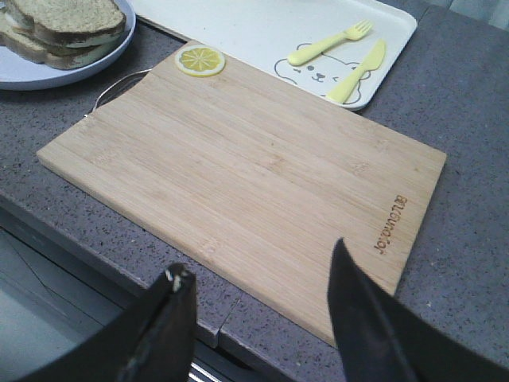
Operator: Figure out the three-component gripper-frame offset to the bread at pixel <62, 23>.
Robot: Left: 0.209 metres, up: 0.081 metres, forward: 0.356 metres
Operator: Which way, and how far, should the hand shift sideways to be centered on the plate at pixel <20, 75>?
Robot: Left: 0.266 metres
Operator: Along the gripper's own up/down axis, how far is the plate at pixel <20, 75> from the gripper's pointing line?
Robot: Up: 0.027 metres
